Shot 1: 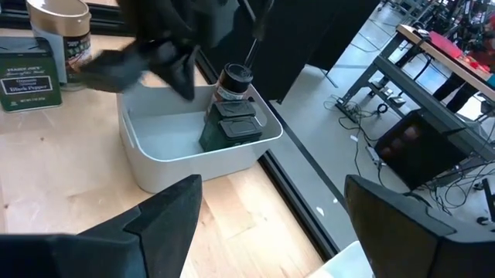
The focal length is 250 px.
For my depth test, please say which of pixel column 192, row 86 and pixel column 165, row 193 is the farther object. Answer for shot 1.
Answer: Comparing pixel column 192, row 86 with pixel column 165, row 193, the object at greater depth is pixel column 192, row 86.
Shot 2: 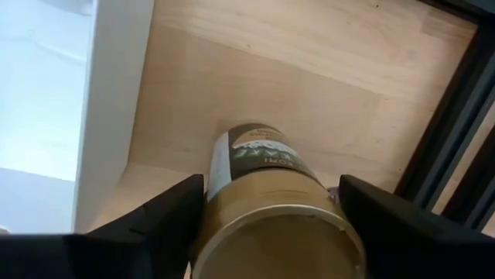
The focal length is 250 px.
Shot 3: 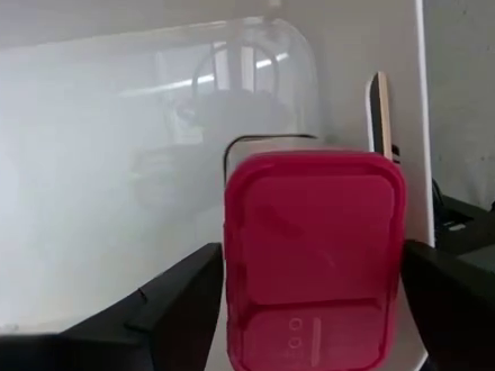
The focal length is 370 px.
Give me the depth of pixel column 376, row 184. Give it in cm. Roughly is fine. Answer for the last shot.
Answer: In camera coordinates, pixel column 376, row 184 has a depth of 9 cm.
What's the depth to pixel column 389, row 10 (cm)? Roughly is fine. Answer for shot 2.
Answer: The z-distance from the camera to pixel column 389, row 10 is 16 cm.
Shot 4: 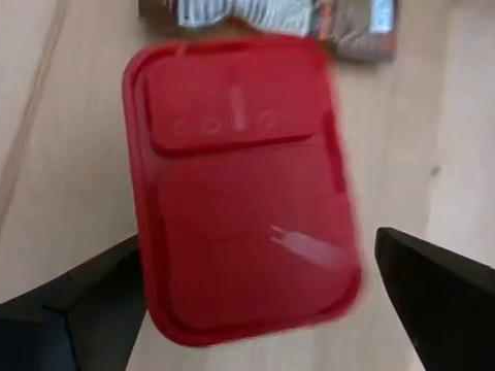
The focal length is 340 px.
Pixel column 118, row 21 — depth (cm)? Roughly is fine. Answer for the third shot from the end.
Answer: The camera sees pixel column 118, row 21 at a depth of 10 cm.
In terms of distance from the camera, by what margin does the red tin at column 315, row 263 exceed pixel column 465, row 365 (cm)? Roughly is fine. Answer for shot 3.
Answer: Along the optical axis, the red tin at column 315, row 263 lies beyond pixel column 465, row 365 by 2 cm.
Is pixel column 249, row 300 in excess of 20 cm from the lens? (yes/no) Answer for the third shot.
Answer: No
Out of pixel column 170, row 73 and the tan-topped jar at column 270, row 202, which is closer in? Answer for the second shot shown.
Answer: When pixel column 170, row 73 and the tan-topped jar at column 270, row 202 are compared by distance to the camera, the closer is the tan-topped jar at column 270, row 202.
